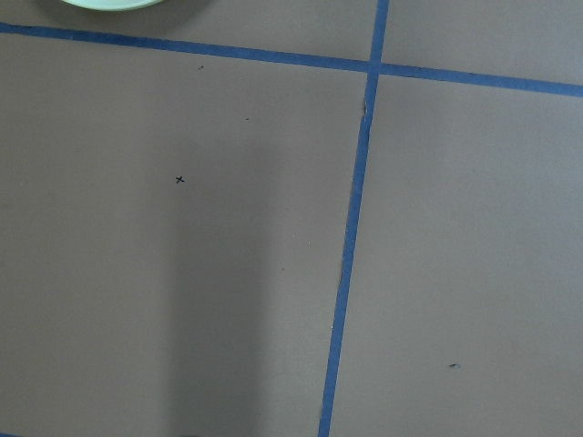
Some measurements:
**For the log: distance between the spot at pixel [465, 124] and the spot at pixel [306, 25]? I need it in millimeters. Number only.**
172

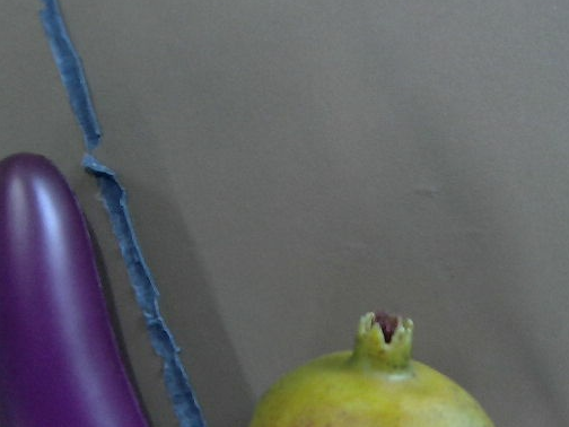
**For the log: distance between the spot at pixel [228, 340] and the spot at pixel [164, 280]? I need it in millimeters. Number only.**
33

